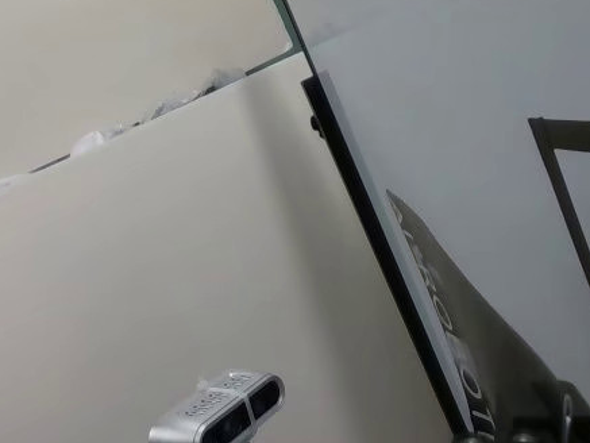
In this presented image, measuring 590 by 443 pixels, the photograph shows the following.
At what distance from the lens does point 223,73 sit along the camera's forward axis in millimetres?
1175

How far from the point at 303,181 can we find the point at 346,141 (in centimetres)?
19.9

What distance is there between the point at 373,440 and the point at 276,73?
0.516m

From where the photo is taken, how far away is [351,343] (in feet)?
3.642

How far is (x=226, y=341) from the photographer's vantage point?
109.8 cm

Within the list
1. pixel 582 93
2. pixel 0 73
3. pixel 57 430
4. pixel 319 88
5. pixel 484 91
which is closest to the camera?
pixel 582 93

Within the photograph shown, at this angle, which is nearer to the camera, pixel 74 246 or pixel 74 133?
pixel 74 246

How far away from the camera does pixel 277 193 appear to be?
3.615 feet

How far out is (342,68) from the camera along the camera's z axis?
783 millimetres

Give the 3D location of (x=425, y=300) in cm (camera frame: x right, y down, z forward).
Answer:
(14.7, 8.9, 91.0)

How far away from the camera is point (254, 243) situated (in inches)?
43.35

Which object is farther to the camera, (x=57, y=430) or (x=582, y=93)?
(x=57, y=430)

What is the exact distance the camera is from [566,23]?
0.348m

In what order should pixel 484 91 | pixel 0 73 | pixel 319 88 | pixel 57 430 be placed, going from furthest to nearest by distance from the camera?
pixel 0 73 > pixel 57 430 > pixel 319 88 > pixel 484 91

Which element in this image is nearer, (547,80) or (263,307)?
(547,80)

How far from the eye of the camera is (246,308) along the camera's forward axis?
1.101 m

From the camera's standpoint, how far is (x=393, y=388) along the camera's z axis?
1.114m

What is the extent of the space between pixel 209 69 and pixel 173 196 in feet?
0.769

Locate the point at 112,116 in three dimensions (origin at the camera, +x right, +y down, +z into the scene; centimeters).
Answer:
(-26.4, -15.1, 121.6)

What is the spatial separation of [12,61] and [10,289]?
13.41 inches

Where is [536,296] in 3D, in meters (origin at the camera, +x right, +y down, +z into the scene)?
(0.159, 0.049, 0.530)

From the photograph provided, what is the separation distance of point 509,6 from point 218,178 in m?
0.737

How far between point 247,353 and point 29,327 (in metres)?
0.285
